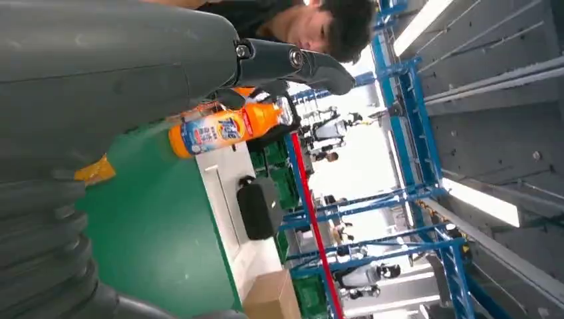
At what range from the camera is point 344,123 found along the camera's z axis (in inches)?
133.92

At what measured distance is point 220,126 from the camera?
0.632 meters
